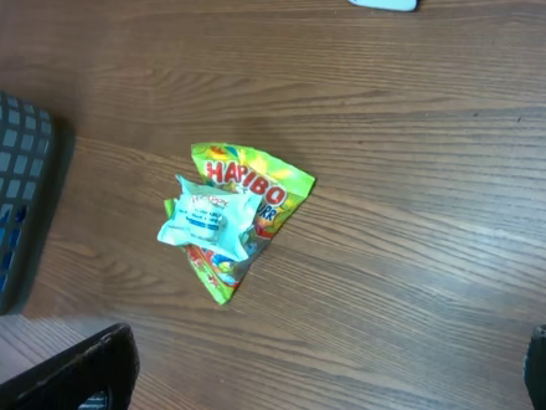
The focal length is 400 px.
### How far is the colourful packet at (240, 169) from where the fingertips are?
37.2 centimetres

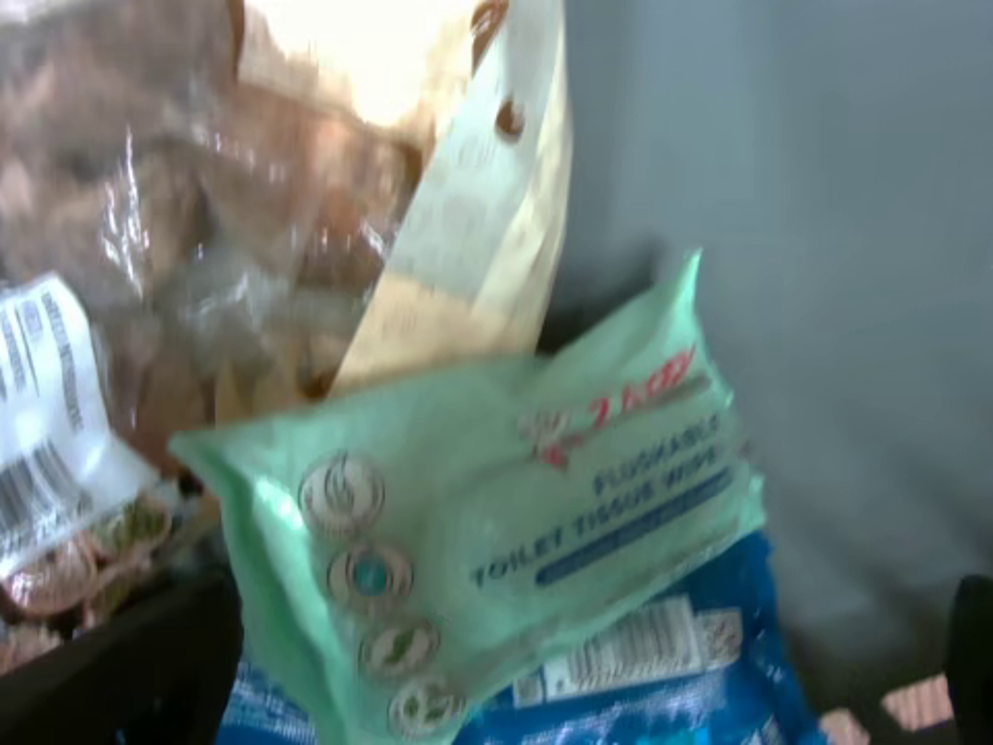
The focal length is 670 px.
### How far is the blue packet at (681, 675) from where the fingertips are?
7.2 centimetres

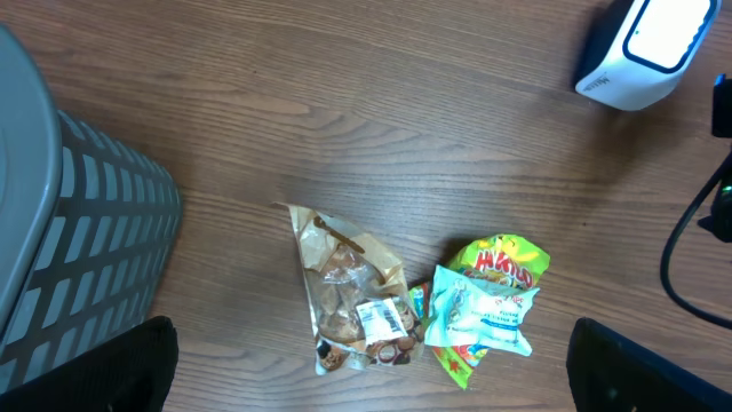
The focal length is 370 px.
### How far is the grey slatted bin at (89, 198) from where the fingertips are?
19.9 centimetres

